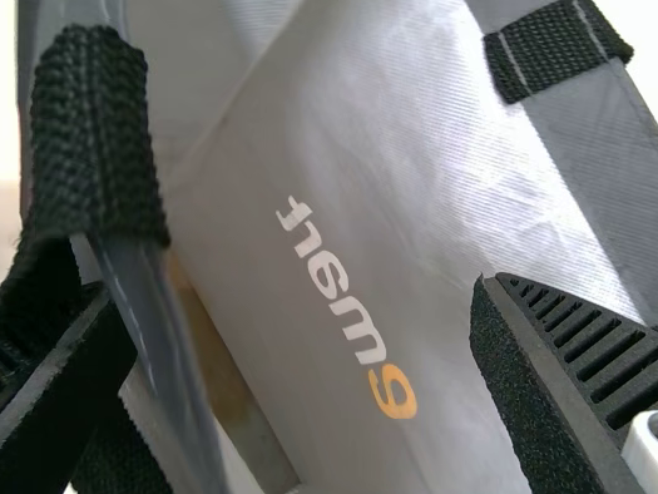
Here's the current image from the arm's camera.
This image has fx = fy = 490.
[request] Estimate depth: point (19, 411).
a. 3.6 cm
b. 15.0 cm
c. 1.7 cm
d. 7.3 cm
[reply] d
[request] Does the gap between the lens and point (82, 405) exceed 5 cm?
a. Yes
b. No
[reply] a
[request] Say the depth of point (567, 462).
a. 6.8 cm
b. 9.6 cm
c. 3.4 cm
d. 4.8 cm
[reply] a
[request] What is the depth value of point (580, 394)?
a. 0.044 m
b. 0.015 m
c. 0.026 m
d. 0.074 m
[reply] d
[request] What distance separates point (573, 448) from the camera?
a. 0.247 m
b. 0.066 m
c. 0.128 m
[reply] b
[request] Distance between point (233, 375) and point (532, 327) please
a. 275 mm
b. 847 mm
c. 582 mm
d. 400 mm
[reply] d
